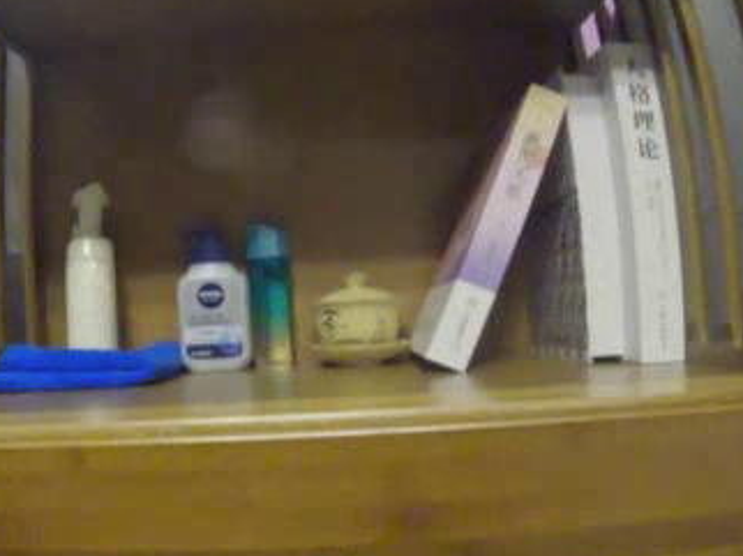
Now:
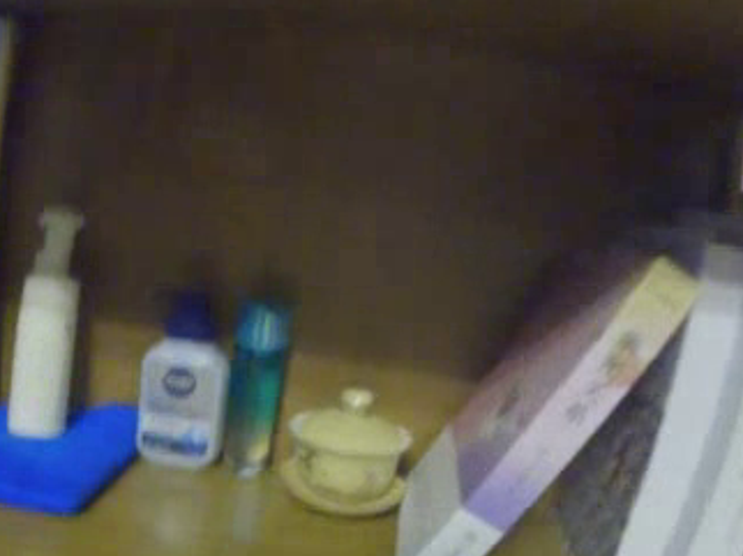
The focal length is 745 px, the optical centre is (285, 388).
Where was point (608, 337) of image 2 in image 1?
[516, 140]
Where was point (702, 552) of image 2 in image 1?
[649, 281]
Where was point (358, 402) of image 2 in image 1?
[357, 280]
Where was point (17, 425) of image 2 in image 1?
[80, 344]
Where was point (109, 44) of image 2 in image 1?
[102, 67]
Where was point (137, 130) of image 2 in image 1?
[136, 124]
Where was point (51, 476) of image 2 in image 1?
[129, 359]
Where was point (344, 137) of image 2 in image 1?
[294, 101]
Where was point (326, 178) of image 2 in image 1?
[288, 132]
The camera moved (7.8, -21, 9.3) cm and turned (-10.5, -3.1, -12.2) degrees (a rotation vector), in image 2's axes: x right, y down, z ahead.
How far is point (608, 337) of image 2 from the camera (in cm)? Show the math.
In image 1: (516, 140)
Lens distortion: too large to triangulate
Depth by eye ~ 33.1 cm
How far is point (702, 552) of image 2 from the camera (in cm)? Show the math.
In image 1: (649, 281)
Lens distortion: too large to triangulate
Depth by eye ~ 34.1 cm
